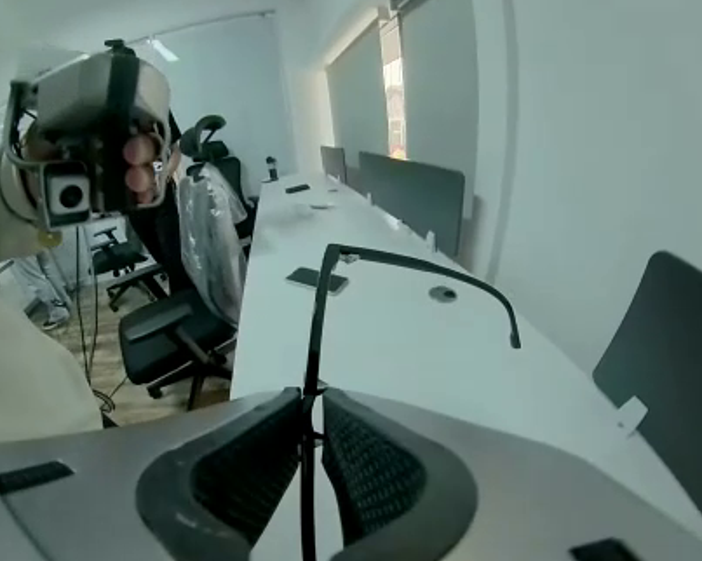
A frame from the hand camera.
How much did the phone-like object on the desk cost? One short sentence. I can't tell its price from the photo.
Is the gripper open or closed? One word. Closed
hey which is further back, the long white counter at [411, 345] or the spot at pixel [77, 154] The long white counter at [411, 345] is further away.
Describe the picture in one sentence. A gripper holds a pair of dark-framed glasses over a long white desk in an office with black chairs and grey dividers.
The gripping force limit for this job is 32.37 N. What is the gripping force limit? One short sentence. The gripping force limit is 32.37 N.
Compute the depth of the spot at pixel [199, 394] in camera coordinates. No need to be exact. Approximately 116 cm.
Tell me the distance from the viewpoint to the spot at pixel [391, 145]. No need to be exact. Estimated at 135 cm.
What's the distance from my viewpoint to the spot at pixel [502, 316]? No need to be exact. Depth: 54 cm.
